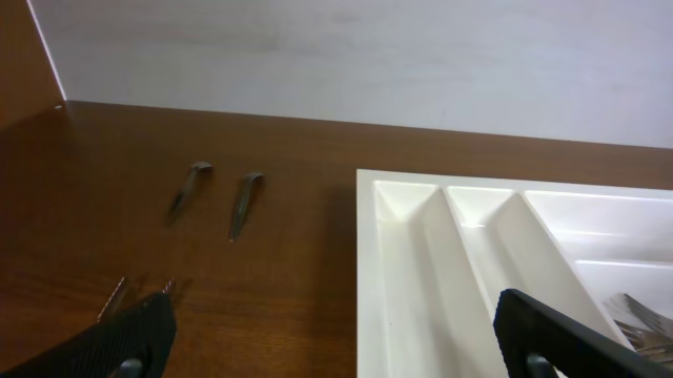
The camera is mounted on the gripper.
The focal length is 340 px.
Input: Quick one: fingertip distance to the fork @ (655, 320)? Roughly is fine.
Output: That's about 34 centimetres.
